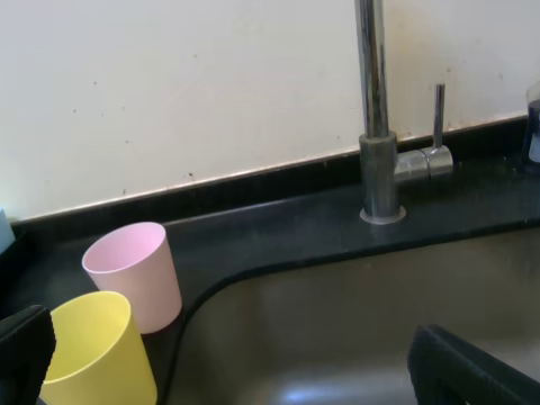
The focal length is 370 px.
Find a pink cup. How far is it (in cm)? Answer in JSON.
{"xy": [128, 268], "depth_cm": 29.2}
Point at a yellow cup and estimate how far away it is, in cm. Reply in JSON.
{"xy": [99, 375], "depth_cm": 21.2}
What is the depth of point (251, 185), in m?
0.486
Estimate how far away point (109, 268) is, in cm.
34.0
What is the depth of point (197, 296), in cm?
36.5
